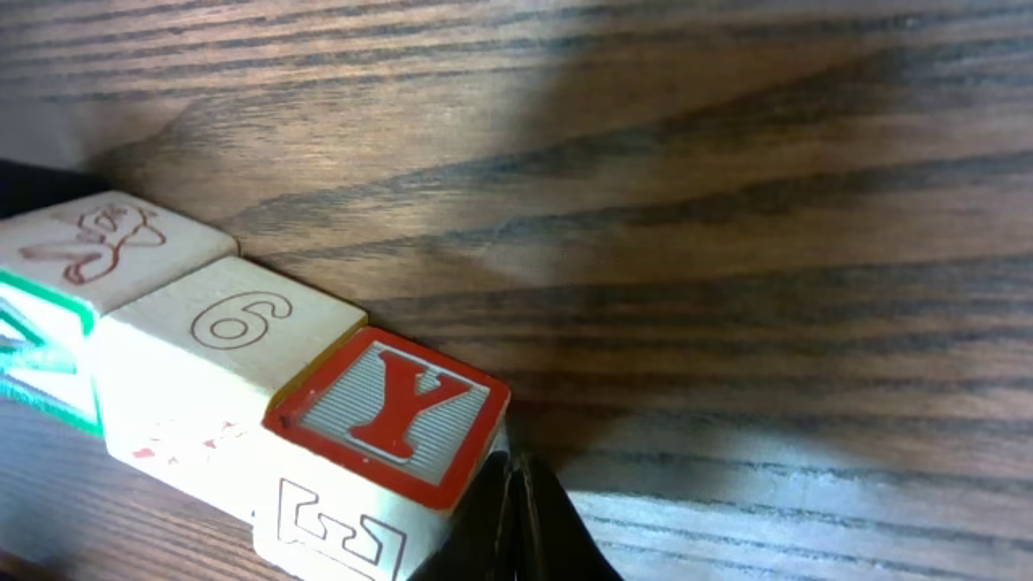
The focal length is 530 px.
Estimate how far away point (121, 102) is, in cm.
10.0
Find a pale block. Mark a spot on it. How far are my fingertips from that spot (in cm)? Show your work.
Where the fingertips would meet: at (510, 480), depth ≈ 9.5 cm
Pale block: at (202, 347), depth ≈ 8.0 cm
Ahead = object depth − fingertip depth = 8.0 − 9.5 = -1.5 cm
Right of the fingertips ≈ -4.8 cm
Down from the fingertips ≈ -2.6 cm
Straight-line distance = √(ahead² + right² + down²) = √((-1.5)² + (-4.8)² + (-2.6)²) = 5.7 cm
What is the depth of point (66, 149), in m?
0.11
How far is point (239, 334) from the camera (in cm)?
8.5
